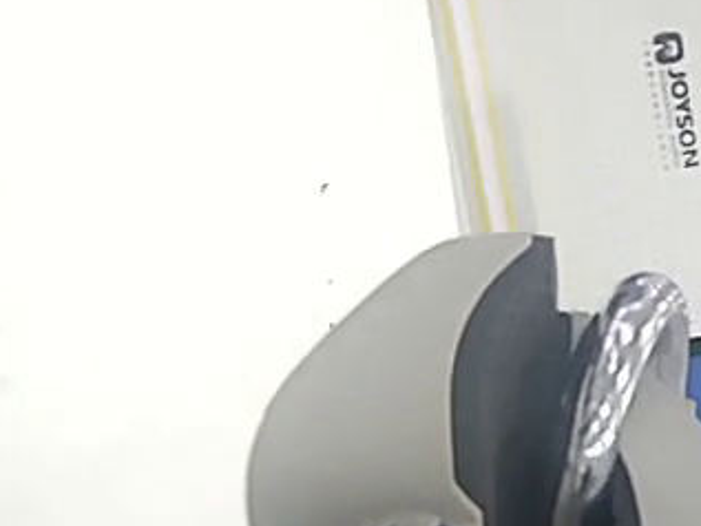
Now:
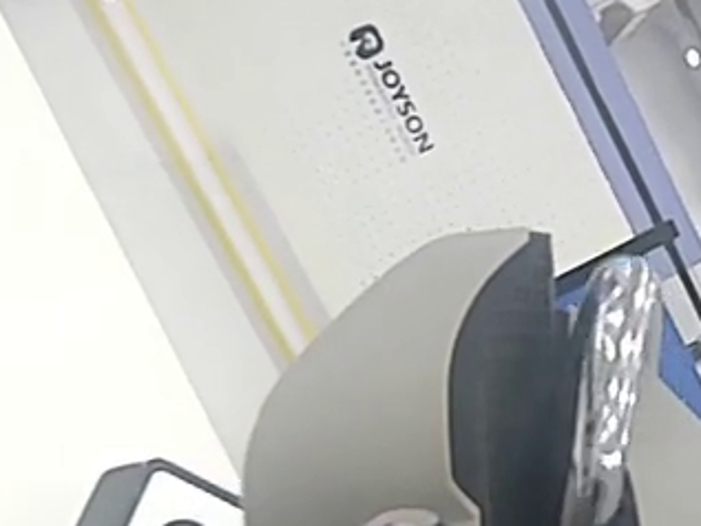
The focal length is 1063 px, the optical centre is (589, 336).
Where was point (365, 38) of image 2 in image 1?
[668, 44]
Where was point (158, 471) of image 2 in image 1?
hidden
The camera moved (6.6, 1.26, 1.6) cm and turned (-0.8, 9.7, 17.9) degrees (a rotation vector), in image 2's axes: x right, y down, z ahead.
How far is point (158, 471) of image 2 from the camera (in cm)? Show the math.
In image 1: hidden, so can't triangulate
Depth by eye ≈ 24.7 cm
